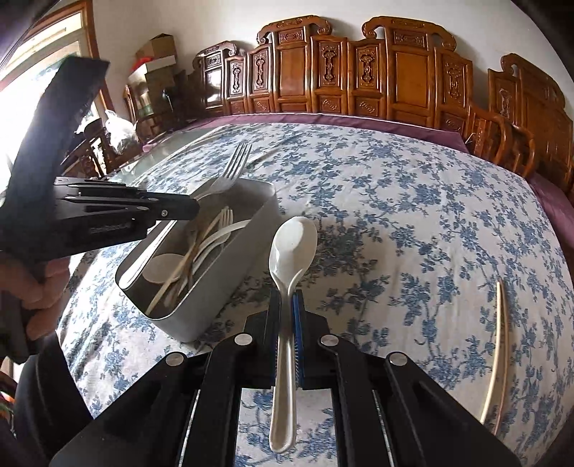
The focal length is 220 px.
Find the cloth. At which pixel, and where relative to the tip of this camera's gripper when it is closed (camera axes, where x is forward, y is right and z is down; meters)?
(413, 216), offset (0.142, 0.177, -0.073)

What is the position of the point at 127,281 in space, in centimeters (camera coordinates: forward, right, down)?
(20.2, -18.0, 4.5)

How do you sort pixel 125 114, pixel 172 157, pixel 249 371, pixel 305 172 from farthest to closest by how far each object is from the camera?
pixel 125 114 > pixel 172 157 > pixel 305 172 > pixel 249 371

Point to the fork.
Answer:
(230,172)

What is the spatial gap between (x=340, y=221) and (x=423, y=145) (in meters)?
0.38

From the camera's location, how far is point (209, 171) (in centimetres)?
45.8

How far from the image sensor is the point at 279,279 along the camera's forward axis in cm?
12.4

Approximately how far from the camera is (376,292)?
20.5 cm

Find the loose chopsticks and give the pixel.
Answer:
(499, 352)

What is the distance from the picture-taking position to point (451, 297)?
0.593 ft

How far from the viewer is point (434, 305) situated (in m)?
0.18

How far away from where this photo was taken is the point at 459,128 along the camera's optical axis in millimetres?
754

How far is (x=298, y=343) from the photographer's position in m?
0.08

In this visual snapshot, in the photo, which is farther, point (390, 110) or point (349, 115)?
point (349, 115)

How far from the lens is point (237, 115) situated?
135.9 cm

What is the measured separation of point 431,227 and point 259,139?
482 millimetres

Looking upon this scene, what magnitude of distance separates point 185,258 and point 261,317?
19.0cm

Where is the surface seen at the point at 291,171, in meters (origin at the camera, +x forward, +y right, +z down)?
(0.394, 0.011, -0.131)

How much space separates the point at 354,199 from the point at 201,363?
0.30m

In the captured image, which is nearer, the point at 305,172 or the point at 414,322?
the point at 414,322
